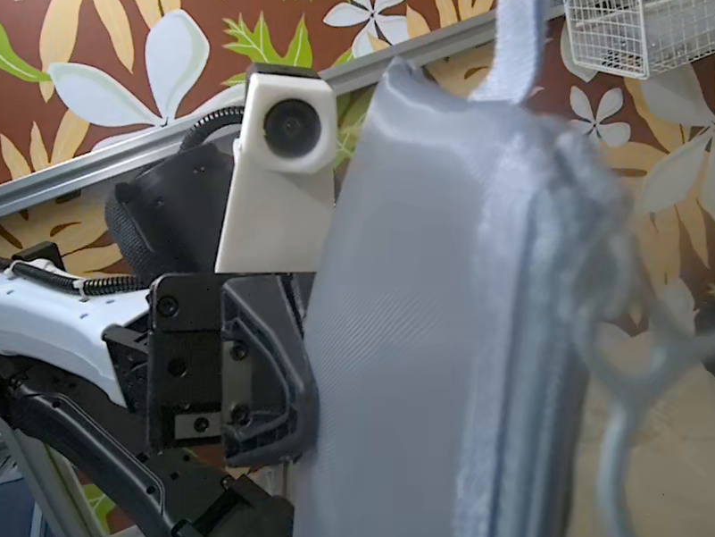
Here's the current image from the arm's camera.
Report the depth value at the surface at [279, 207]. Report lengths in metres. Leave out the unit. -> 0.238
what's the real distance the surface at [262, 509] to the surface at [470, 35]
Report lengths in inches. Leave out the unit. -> 19.7
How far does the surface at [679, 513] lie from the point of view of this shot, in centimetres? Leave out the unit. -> 49.0
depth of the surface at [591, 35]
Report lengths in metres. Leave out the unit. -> 0.637
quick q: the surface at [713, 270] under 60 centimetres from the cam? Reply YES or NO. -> NO
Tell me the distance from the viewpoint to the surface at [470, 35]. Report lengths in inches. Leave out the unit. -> 26.1
